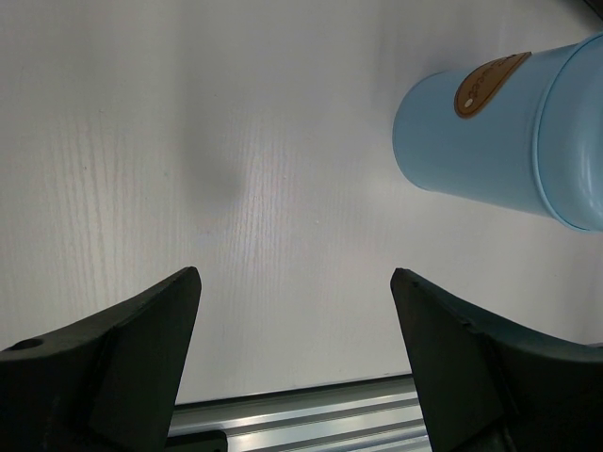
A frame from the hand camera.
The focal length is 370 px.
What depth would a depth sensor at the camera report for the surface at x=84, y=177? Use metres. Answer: 0.251
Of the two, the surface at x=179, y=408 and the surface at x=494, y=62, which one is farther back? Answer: surface at x=179, y=408
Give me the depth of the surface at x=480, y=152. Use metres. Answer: 0.236
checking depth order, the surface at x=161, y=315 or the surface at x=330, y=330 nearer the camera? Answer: surface at x=161, y=315
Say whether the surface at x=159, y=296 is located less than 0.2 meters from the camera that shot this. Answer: Yes.
